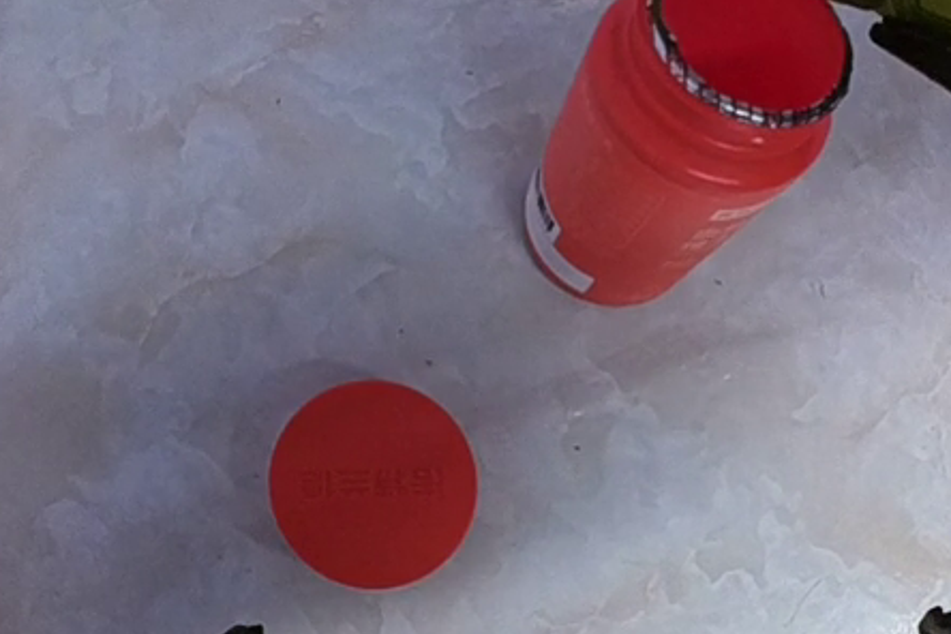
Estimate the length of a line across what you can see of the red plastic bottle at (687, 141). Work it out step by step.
True span ≈ 4.8 cm
Endpoints: (570, 91), (788, 184)
Span in the image = sqrt((788 - 570)^2 + (184 - 91)^2) = 237 px
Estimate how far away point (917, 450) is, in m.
0.232
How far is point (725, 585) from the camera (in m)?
0.205
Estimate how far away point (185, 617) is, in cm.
16.7
